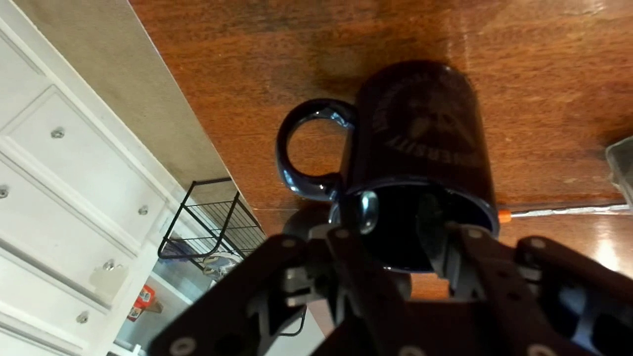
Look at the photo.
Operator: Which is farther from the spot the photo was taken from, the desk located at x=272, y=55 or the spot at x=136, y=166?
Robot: the spot at x=136, y=166
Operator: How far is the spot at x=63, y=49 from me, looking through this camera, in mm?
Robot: 1233 millimeters
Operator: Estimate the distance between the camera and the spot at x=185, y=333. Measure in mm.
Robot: 82 millimeters
